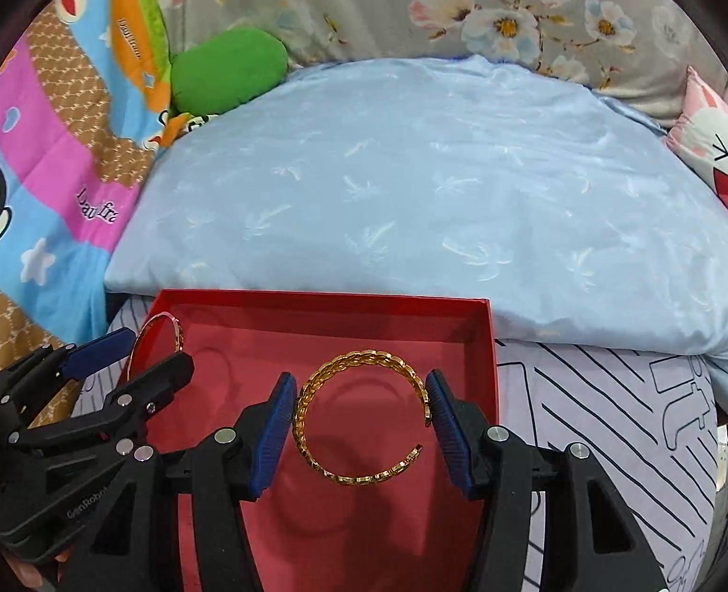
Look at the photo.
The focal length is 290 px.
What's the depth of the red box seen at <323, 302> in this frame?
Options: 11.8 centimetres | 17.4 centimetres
17.4 centimetres
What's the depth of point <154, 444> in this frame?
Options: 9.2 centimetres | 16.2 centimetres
16.2 centimetres
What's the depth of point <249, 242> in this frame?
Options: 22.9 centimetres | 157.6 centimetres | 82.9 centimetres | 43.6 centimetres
22.9 centimetres
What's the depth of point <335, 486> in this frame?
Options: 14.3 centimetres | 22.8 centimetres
14.3 centimetres
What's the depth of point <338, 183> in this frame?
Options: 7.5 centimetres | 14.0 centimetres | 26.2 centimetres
26.2 centimetres
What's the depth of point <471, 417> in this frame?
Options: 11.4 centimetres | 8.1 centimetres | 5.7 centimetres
8.1 centimetres
